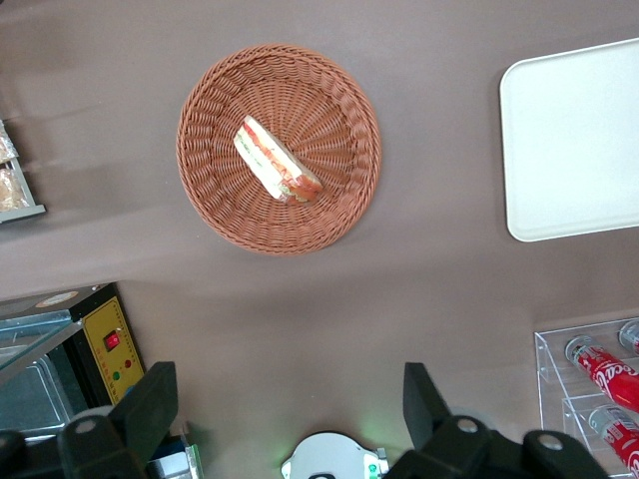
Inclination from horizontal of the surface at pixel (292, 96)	3 degrees
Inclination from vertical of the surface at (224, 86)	36 degrees
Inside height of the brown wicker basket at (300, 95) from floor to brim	2.2 inches
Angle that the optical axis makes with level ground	75 degrees
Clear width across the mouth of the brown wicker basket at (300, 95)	10.8 inches
